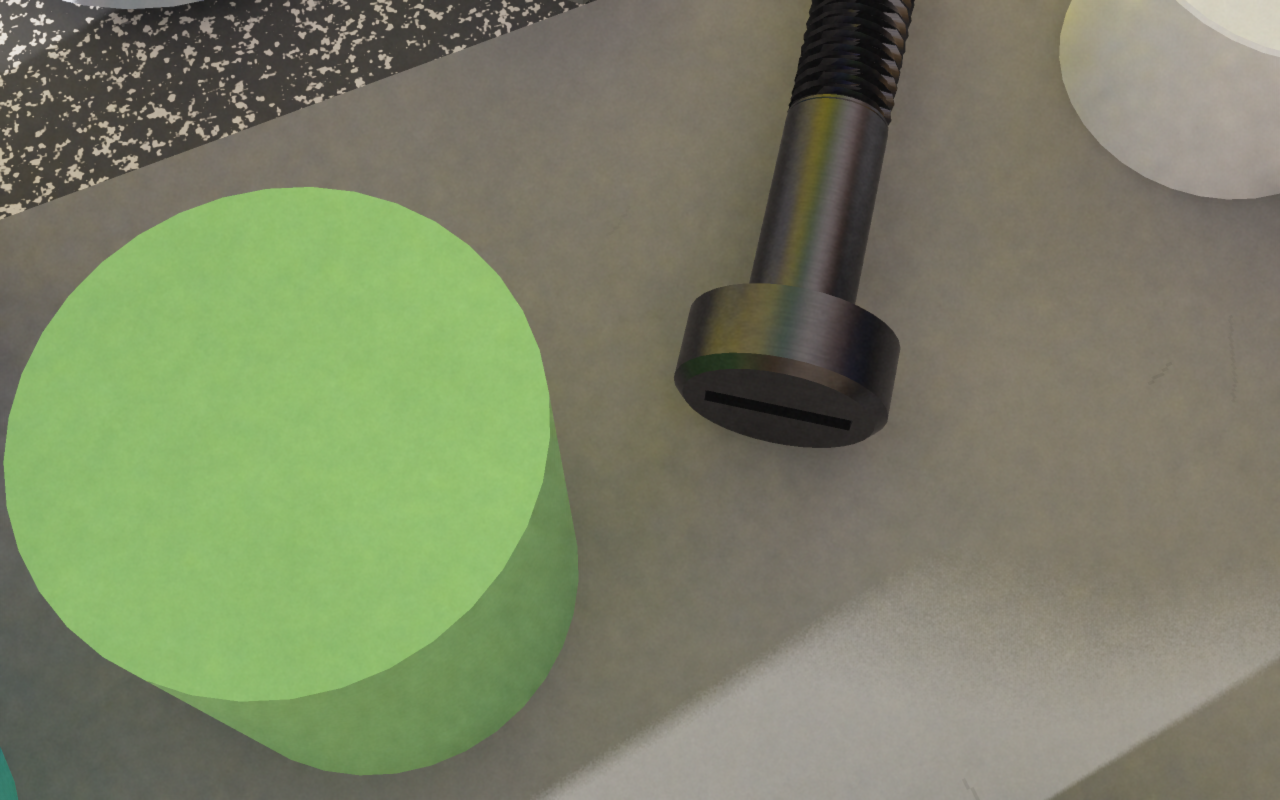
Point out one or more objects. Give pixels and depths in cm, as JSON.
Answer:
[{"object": "cylinder", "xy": [301, 478], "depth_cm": 15.2}]

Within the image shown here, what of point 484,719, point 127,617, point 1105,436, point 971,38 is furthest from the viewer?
point 971,38

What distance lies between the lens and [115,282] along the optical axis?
0.160 meters

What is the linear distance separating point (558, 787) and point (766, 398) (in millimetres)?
61

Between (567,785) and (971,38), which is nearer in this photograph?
(567,785)

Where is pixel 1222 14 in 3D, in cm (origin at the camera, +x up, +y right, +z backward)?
(5.2, 7.9, -19.9)

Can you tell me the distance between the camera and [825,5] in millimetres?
222

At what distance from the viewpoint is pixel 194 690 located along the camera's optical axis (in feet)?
0.473

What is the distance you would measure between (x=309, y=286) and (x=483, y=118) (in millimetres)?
87

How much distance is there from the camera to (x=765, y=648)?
0.682ft

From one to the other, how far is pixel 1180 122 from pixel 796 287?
2.74 inches

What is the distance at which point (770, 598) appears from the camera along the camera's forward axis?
0.210m

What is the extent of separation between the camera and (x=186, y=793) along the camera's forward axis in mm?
201

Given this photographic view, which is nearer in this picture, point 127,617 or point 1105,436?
point 127,617

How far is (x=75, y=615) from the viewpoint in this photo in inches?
5.78

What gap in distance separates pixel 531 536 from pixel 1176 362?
11.7 cm

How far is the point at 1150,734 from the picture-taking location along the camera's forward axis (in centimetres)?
20.3

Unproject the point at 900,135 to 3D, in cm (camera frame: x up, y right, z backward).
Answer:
(4.3, 4.2, -23.7)
